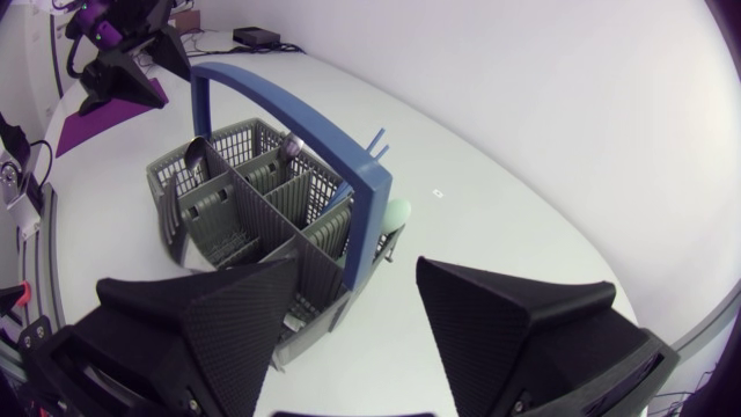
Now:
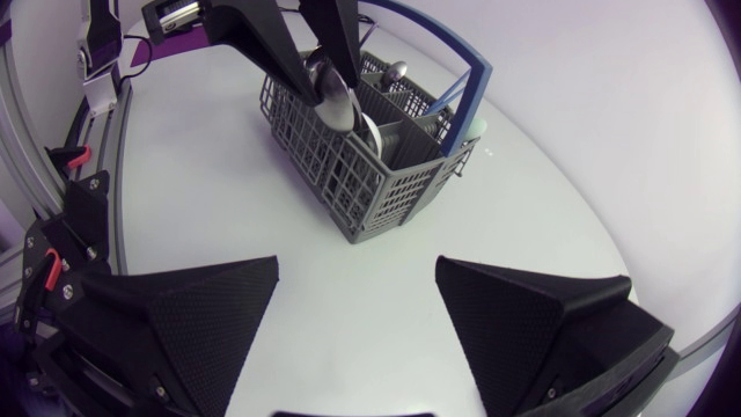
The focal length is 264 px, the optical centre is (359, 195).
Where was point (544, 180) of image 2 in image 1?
[506, 203]
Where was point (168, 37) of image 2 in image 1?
[85, 114]
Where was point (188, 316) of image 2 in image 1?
on the gripper
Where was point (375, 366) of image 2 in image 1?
out of view
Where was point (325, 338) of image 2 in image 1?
out of view
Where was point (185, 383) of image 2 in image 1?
on the gripper
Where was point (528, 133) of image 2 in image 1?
[482, 147]
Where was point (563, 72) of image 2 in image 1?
[513, 73]
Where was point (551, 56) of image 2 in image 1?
[497, 57]
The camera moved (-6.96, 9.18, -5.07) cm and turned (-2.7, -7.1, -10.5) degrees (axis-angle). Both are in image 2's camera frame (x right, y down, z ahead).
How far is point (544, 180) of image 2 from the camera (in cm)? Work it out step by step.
In image 1: (506, 203)
Lens distortion: too large to triangulate
Depth by eye ≈ 50.0 cm
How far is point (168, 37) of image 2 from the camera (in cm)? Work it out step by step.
In image 1: (85, 114)
Lens distortion: too large to triangulate
Depth by eye ≈ 52.6 cm
